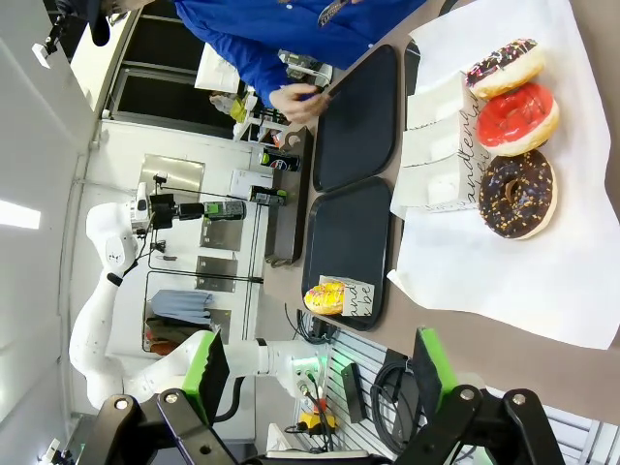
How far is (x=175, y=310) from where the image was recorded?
3914 millimetres

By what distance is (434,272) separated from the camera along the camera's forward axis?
41.3 centimetres

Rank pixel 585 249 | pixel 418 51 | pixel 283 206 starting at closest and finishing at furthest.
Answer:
pixel 585 249 → pixel 418 51 → pixel 283 206

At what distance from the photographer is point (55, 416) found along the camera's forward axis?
2956 mm

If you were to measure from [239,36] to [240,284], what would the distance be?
372.1 centimetres

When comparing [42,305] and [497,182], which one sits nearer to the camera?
[497,182]

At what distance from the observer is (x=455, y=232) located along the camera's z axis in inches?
15.65

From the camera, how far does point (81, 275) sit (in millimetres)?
3621

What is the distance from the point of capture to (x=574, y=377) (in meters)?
0.236

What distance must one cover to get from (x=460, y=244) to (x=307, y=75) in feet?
9.615

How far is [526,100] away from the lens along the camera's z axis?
0.268 meters

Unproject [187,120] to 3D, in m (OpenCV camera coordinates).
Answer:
(-1.580, -1.523, 4.139)

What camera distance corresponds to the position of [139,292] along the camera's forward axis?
385.6 cm

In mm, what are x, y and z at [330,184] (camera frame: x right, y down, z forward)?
(45, -124, 786)

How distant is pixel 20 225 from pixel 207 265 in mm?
2248

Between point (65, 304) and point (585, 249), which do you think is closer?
point (585, 249)

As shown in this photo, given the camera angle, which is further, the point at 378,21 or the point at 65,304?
the point at 65,304

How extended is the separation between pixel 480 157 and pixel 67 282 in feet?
14.475

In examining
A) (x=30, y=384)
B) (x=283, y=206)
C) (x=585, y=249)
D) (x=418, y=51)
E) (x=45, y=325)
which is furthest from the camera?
(x=45, y=325)

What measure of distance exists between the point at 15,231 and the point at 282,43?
2.990 meters

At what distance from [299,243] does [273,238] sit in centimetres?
24.6

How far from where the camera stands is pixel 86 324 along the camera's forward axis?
76.3cm

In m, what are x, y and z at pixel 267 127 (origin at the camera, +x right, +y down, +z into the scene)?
(-0.374, -0.977, 2.942)
